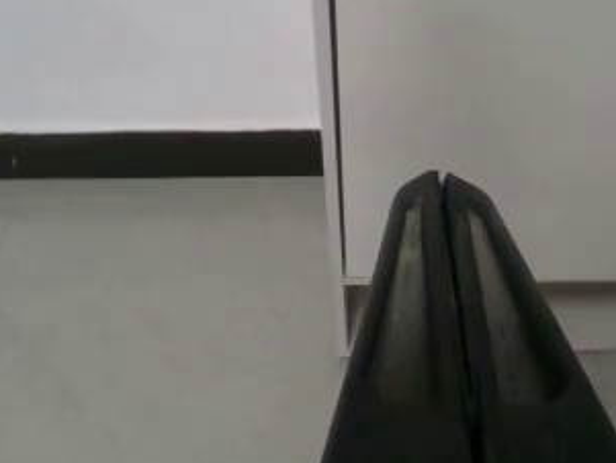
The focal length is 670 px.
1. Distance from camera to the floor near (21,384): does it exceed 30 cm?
Yes.
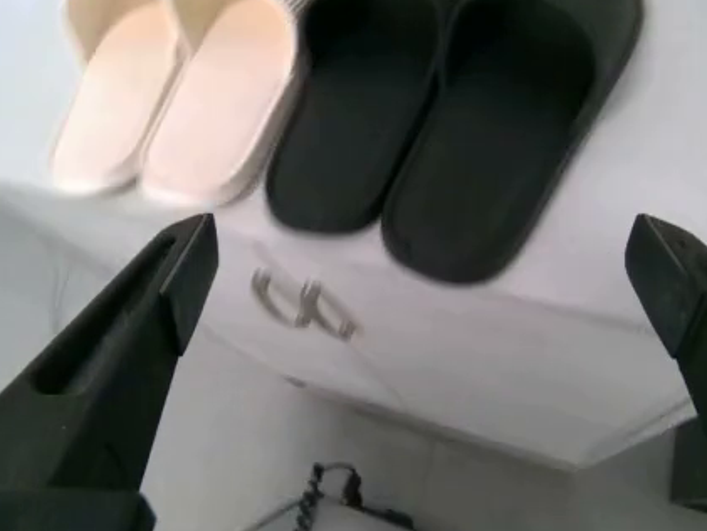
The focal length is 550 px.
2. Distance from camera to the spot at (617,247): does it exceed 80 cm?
No.
